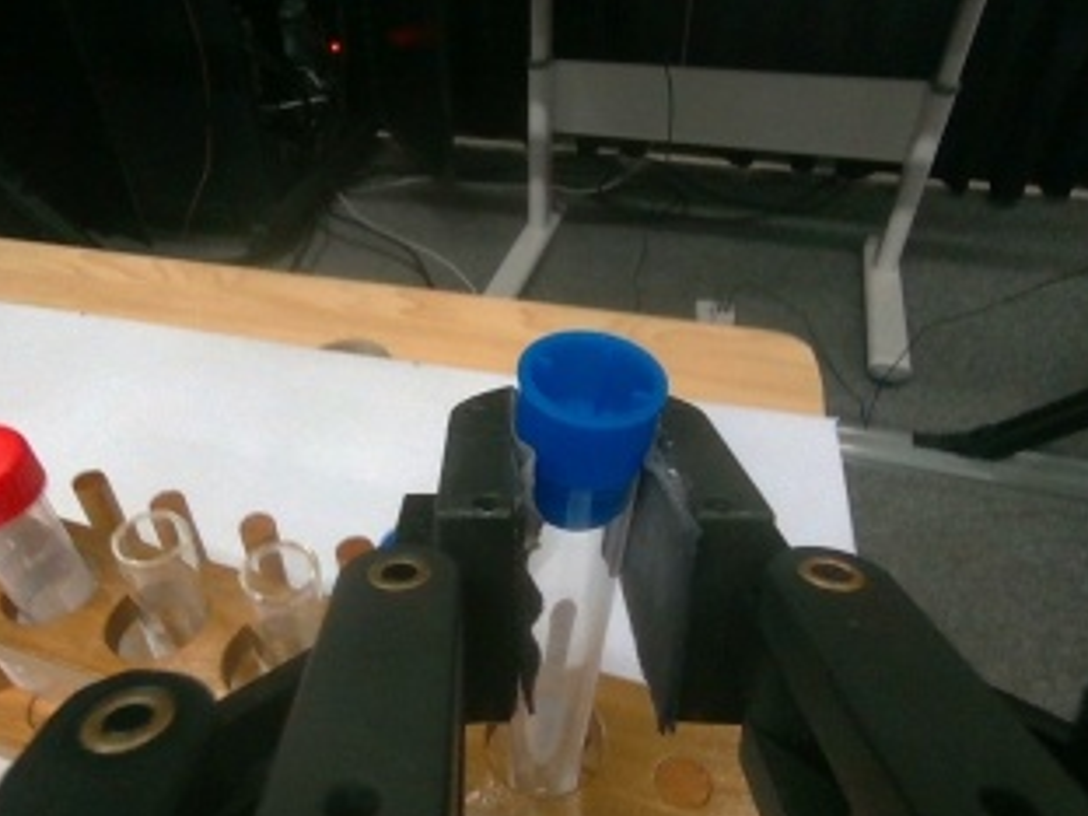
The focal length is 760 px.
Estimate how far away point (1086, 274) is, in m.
1.601
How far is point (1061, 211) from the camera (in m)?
1.810
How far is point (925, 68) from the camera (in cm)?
158.6
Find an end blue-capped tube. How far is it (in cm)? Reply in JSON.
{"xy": [592, 379], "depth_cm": 8.9}
